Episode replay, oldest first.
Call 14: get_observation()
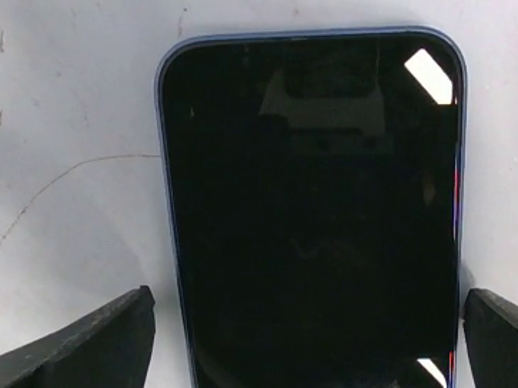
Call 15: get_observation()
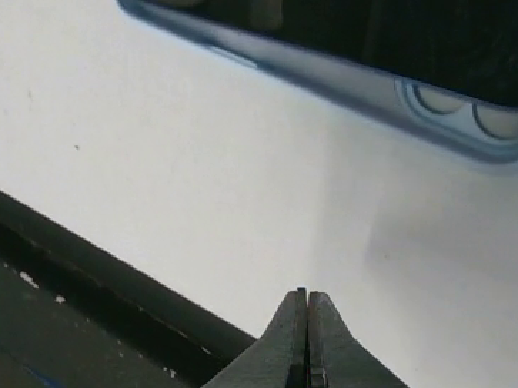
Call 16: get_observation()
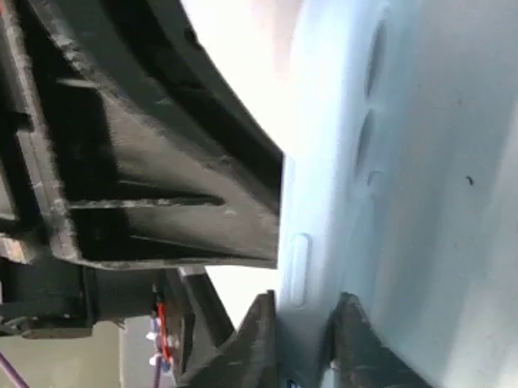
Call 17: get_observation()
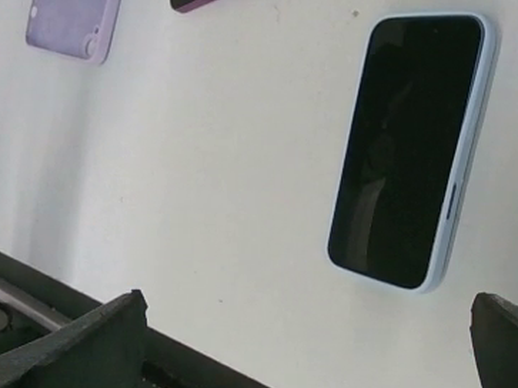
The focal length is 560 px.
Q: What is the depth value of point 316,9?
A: 36.8 centimeters.
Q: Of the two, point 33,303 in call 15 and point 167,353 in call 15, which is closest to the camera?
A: Point 167,353 in call 15.
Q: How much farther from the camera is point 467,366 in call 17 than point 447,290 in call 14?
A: 13.3 centimeters.
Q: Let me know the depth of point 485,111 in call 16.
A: 14.8 centimeters.
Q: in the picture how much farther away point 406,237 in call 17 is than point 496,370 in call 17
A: 17.2 centimeters.
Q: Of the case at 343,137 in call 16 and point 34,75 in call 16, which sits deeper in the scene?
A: Point 34,75 in call 16.
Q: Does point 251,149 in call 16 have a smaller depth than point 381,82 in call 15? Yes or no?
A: No.
